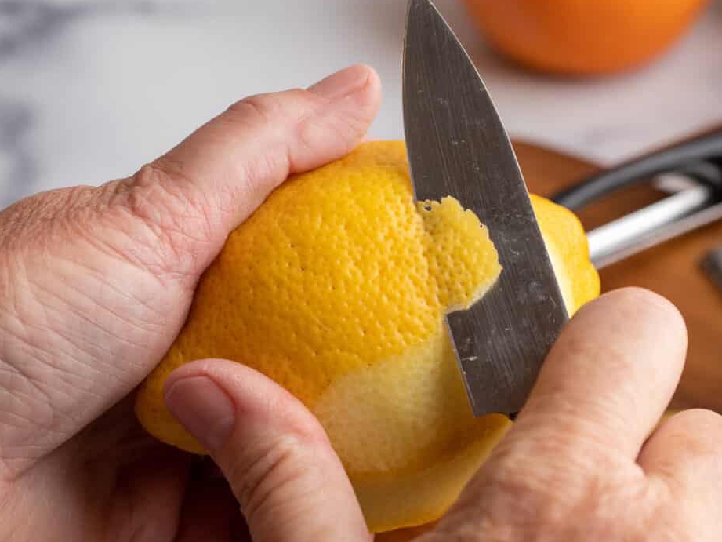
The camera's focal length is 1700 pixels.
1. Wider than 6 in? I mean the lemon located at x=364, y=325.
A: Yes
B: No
B
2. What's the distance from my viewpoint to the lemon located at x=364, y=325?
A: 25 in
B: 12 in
B
